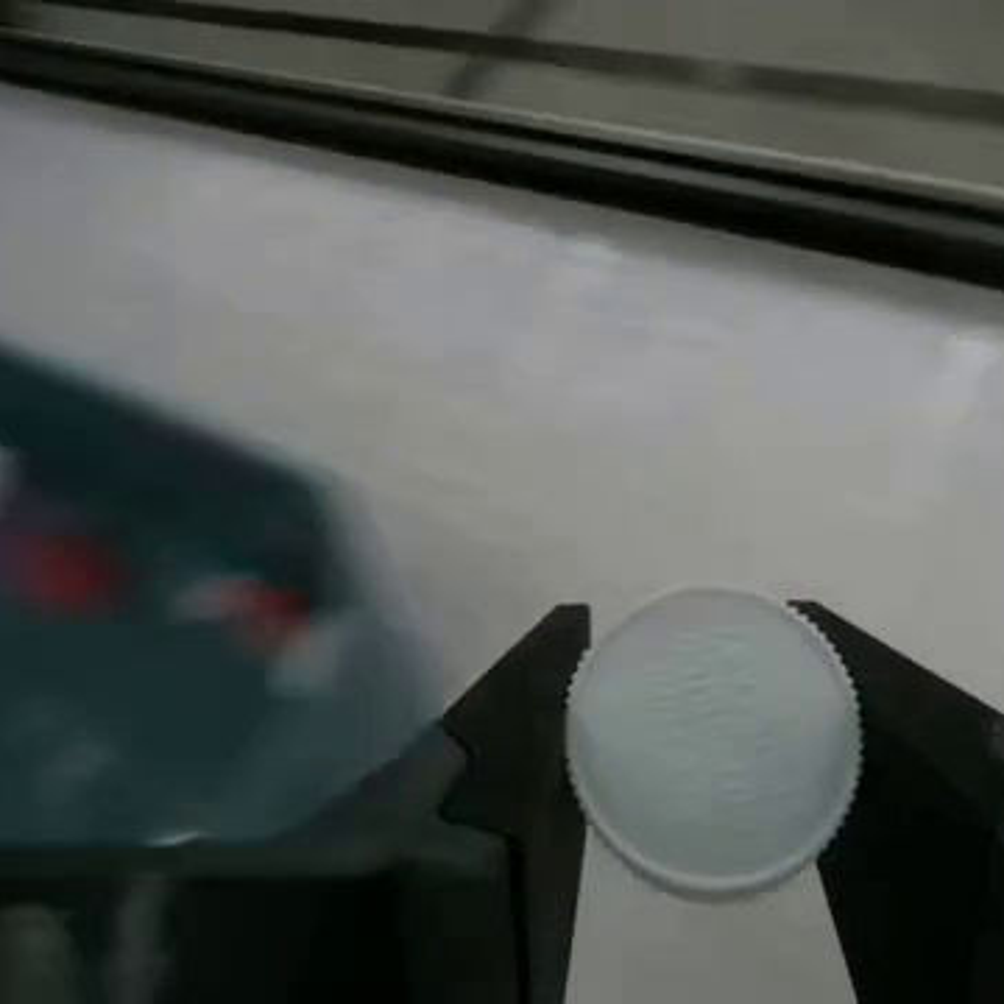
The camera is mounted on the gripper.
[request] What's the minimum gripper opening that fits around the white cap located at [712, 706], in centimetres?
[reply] About 2.4 cm.
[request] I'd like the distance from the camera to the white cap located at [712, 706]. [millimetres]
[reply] About 74 mm.
